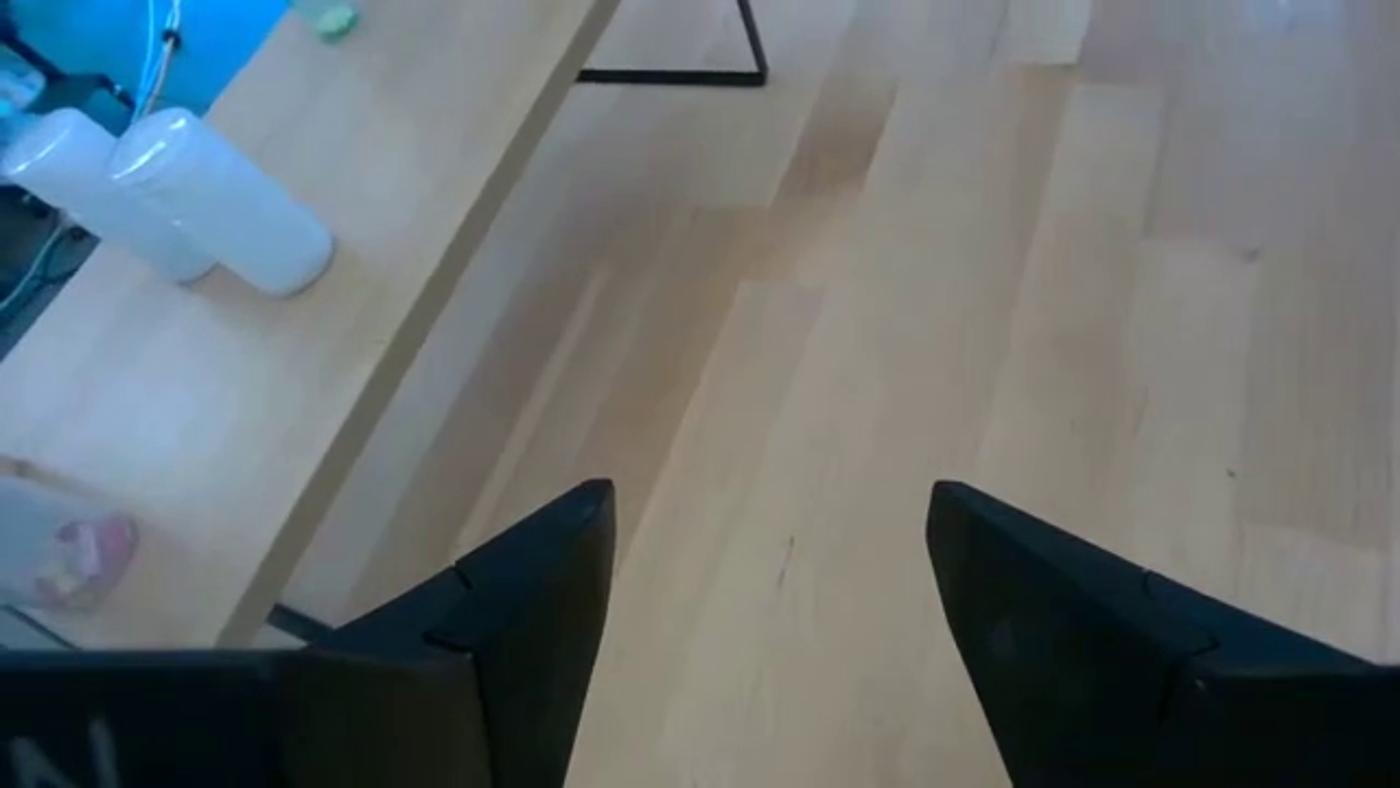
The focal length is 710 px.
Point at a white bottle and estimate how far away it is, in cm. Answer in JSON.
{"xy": [182, 171], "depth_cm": 21.8}
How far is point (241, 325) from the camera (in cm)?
26.3
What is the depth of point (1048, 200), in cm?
35.7
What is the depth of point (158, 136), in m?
0.217
